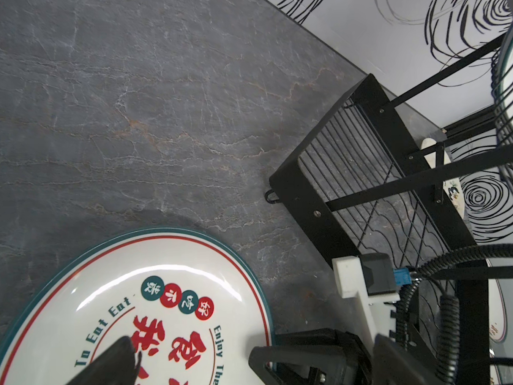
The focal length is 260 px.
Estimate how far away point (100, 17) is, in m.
0.255
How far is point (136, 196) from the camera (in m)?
0.230
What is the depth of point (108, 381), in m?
0.077
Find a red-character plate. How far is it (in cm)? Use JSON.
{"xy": [163, 287], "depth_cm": 21.7}
